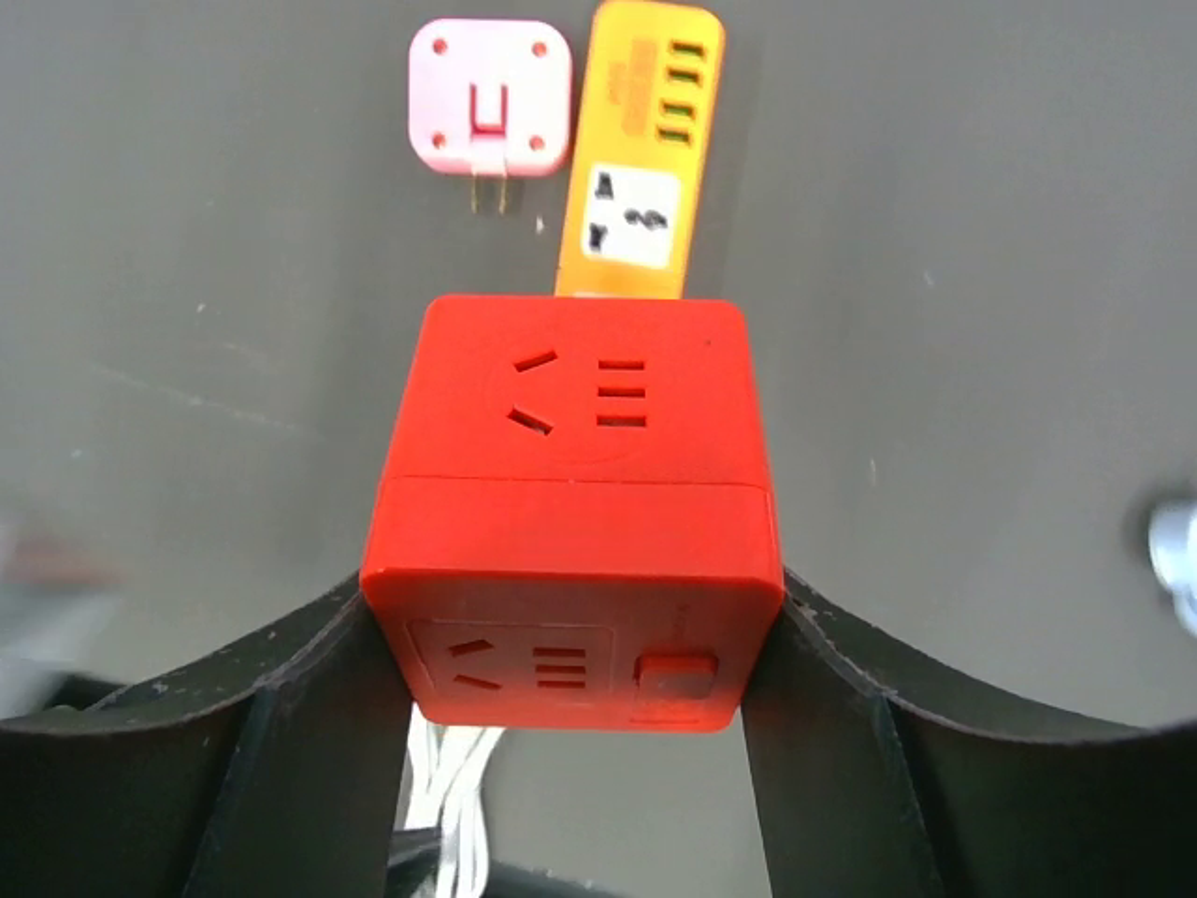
In reality, the plug is 0.058 m wide.
The depth of the dark table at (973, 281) is 0.313 m.
From where the picture was taken, the pink adapter is about 0.293 m away.
Between the plug and the orange power strip, the lens is nearest to the plug.
